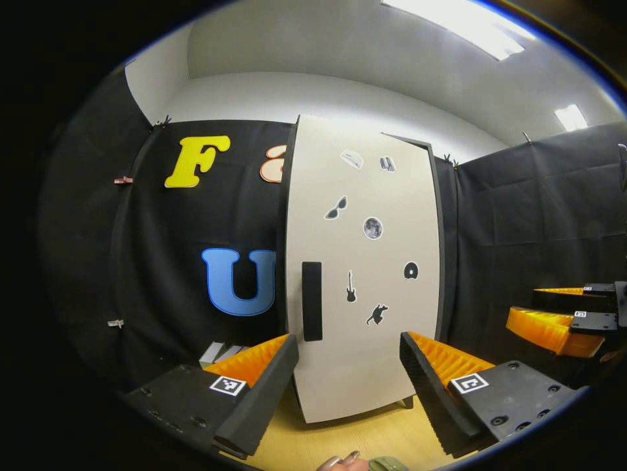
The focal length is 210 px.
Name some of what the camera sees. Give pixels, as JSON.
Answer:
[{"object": "black vertical handle", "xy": [312, 301]}]

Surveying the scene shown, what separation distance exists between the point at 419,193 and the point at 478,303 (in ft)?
2.994

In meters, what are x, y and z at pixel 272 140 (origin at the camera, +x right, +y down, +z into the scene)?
(-0.217, -0.529, 0.927)

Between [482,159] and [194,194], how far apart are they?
1.612m

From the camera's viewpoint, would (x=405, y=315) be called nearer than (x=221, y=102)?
Yes

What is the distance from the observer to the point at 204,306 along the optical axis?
73.9 cm

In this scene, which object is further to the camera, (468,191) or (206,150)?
(468,191)

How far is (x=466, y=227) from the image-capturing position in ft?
3.266

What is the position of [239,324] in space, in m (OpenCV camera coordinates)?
(-0.321, 0.409, 0.761)

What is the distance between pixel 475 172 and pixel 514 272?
0.740m

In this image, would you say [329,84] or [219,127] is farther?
[329,84]

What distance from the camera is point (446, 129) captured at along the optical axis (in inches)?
49.22

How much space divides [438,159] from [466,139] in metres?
0.666

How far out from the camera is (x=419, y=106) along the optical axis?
49.48 inches

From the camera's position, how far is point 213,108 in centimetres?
89.3

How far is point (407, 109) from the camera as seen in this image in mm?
1213

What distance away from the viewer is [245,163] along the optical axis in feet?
2.873

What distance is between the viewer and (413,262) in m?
0.409
